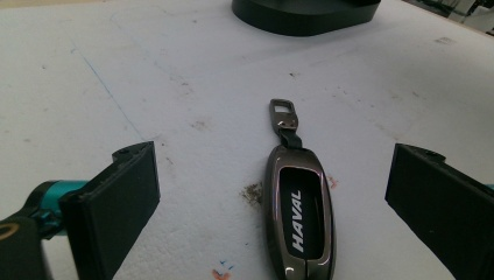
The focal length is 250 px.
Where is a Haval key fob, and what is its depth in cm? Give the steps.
Pixel: (298, 222)
Edges: (263, 192), (327, 187)
Size in pixels = √((327 − 263)² + (192 − 187)²) = 64 px
Actual size ≈ 4.0 cm
Distance from the camera = focal length × actual size ÷ size in pixels = 250 × 4.0 ÷ 64 = 15.6 cm
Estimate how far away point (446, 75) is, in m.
0.344
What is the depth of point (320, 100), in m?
0.253
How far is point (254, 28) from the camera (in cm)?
35.0
